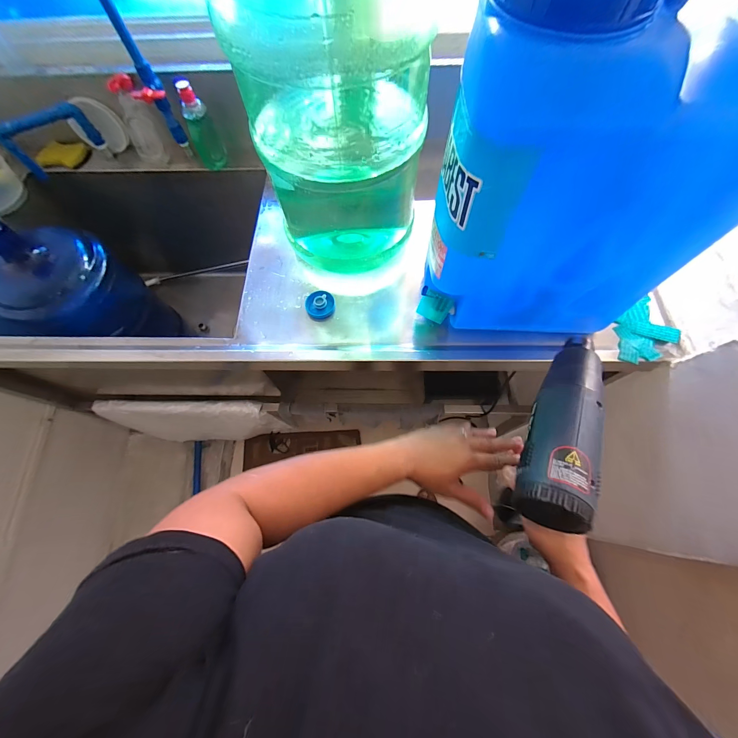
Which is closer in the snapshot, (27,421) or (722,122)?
(722,122)

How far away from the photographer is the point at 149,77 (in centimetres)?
61.5

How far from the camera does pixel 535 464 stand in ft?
1.040

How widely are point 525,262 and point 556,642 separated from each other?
36.4cm

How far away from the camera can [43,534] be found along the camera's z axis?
2.806ft

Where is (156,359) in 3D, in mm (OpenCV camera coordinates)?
(-384, -18, 564)

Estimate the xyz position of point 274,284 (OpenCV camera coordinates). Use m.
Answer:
(-0.189, -0.169, 0.626)

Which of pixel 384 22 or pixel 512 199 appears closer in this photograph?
pixel 512 199

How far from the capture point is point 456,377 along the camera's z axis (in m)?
1.288

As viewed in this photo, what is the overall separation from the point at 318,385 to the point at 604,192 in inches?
42.98

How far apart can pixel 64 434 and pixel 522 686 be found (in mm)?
1248

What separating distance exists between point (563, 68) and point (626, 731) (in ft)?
1.323

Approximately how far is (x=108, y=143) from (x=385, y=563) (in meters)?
1.064

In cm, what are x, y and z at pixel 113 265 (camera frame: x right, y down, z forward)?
(-57.1, -23.2, 69.9)

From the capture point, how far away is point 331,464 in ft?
1.157

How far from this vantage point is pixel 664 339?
548 millimetres

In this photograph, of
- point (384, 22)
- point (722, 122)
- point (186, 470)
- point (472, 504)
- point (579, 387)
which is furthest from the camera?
point (186, 470)

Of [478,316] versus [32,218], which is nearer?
[478,316]

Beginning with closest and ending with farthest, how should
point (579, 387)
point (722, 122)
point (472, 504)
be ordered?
point (722, 122) → point (579, 387) → point (472, 504)

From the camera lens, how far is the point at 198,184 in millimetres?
1035

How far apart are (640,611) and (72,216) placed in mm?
1795

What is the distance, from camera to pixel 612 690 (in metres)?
0.158

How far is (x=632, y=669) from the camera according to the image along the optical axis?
17.0 cm
